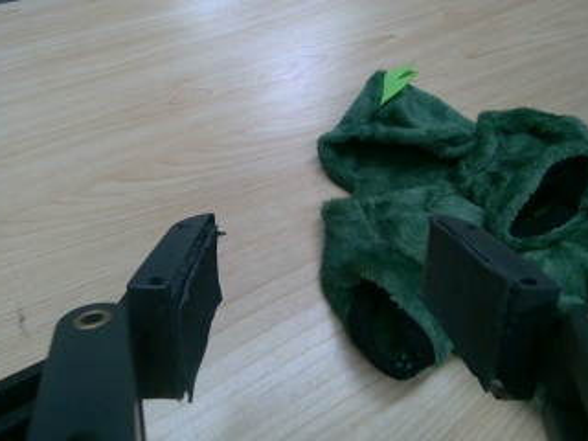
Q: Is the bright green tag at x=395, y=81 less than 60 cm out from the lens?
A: Yes
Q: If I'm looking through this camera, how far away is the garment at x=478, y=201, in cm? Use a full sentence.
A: Along the camera's viewing axis, the garment at x=478, y=201 is 23 cm out.
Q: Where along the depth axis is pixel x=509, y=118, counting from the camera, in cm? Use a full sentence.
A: As far as I can tell, pixel x=509, y=118 is 23 cm from the camera.
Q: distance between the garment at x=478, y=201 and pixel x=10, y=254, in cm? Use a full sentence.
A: Between the garment at x=478, y=201 and pixel x=10, y=254, the distance is 25 cm.
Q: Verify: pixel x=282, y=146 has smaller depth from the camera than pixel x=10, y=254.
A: No
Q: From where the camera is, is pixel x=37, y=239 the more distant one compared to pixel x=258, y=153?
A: No
